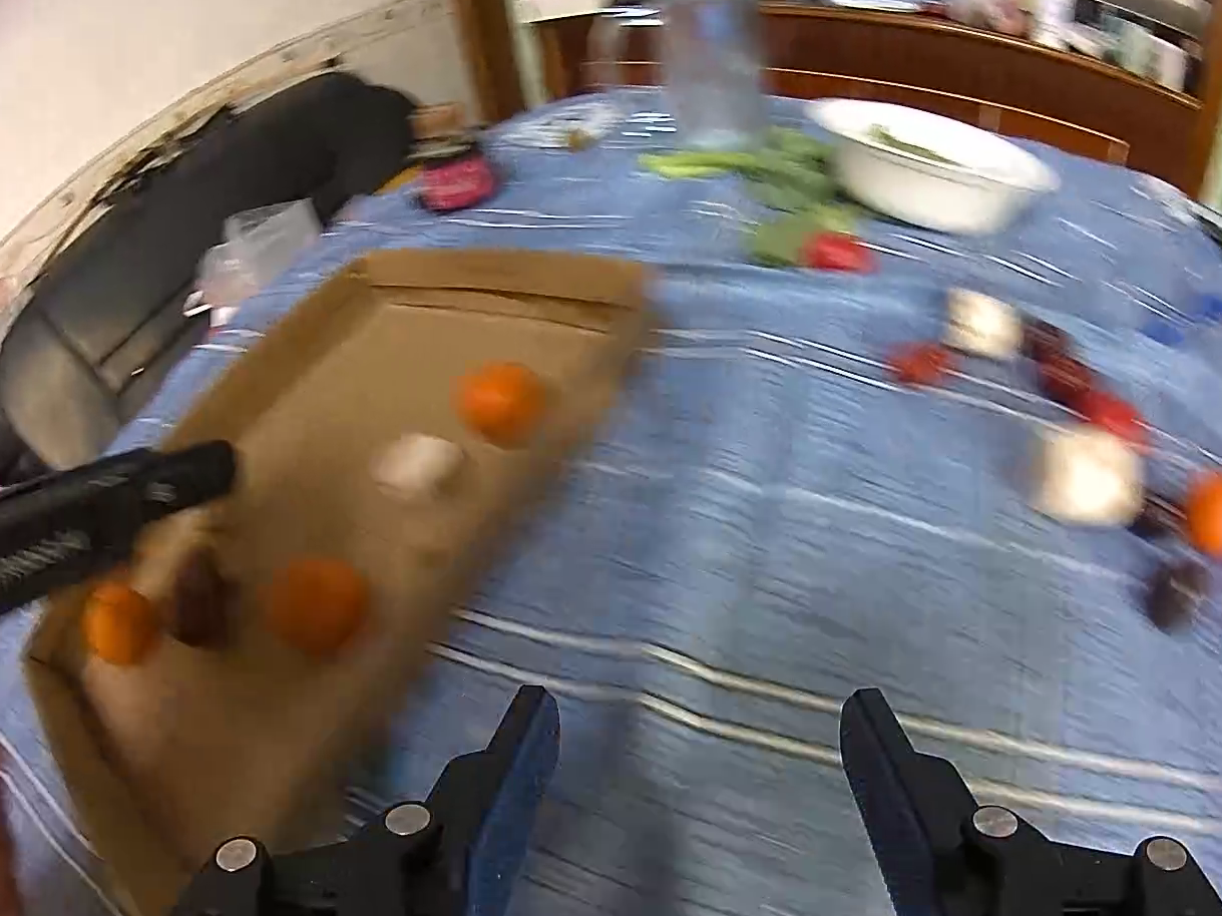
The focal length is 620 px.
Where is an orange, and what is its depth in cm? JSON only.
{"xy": [502, 396], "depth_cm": 21.7}
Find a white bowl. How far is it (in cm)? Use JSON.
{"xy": [986, 183], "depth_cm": 27.0}
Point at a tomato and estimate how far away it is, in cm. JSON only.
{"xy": [831, 251], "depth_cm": 27.2}
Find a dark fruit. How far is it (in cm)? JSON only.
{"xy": [1176, 590], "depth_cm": 15.5}
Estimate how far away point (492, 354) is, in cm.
27.4
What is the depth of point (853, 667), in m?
0.173
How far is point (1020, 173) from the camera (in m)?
0.302
